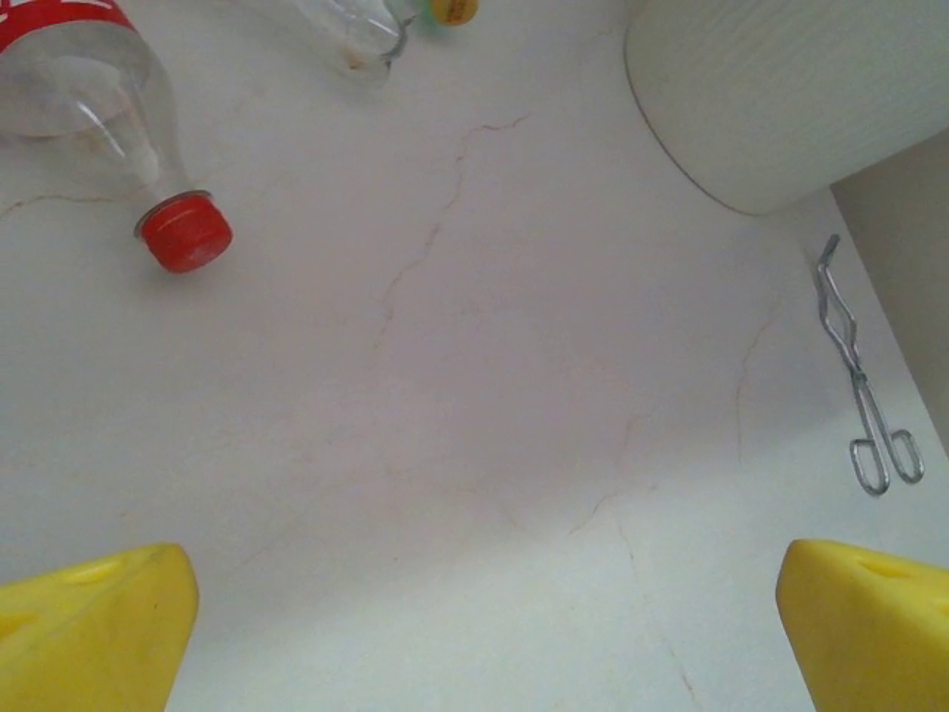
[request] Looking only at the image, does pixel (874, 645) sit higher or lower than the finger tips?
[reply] lower
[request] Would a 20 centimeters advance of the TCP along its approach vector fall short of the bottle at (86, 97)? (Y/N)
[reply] N
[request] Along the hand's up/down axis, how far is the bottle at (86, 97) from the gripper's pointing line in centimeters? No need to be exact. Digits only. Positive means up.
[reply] 7
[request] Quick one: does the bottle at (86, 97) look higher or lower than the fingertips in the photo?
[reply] higher
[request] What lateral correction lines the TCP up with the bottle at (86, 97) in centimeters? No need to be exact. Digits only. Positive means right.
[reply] -14
